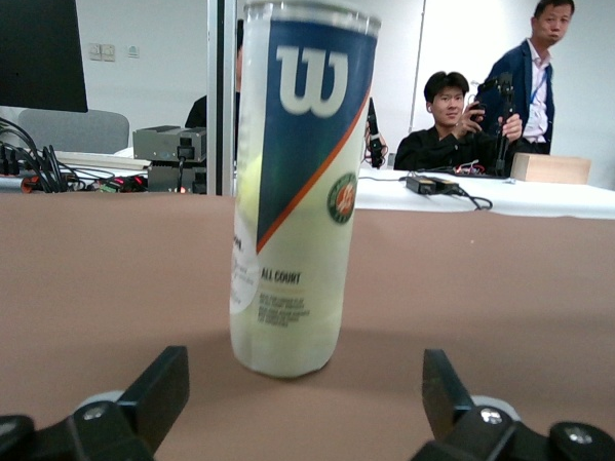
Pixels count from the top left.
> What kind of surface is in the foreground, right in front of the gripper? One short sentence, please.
It is a plain, flat brown surface.
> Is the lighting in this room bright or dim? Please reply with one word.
Bright
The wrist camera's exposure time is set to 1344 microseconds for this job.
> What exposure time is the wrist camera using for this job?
1344 microseconds
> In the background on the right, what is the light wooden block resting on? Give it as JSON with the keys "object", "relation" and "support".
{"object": "light wooden block", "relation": "on", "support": "white table"}
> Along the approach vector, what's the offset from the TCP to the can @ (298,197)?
around 2.1 inches
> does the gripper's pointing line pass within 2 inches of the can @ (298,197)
no
